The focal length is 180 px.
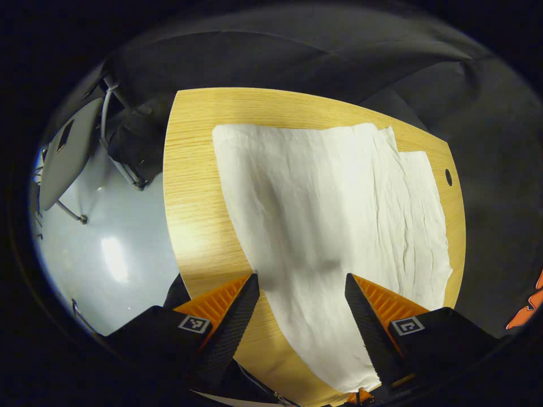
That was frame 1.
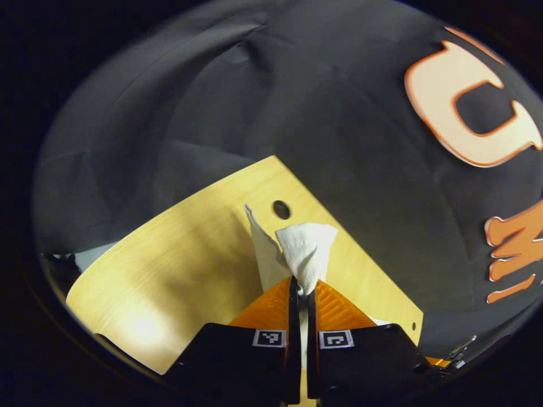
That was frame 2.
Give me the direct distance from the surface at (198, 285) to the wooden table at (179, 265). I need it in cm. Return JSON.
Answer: {"estimate_cm": 5.0}
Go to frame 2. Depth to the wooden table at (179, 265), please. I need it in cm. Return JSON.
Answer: {"estimate_cm": 26.8}
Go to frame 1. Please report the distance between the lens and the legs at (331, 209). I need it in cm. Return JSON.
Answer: {"estimate_cm": 18.1}
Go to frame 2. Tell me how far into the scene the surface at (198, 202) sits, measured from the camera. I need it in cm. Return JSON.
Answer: {"estimate_cm": 36.8}
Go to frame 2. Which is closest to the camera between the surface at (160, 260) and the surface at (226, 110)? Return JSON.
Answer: {"estimate": "surface at (160, 260)"}
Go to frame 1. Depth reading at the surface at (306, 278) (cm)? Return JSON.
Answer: {"estimate_cm": 16.2}
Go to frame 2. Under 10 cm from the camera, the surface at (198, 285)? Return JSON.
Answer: {"estimate": false}
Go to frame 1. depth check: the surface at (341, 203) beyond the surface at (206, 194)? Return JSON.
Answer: {"estimate": true}
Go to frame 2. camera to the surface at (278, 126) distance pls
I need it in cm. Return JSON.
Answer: {"estimate_cm": 47.4}
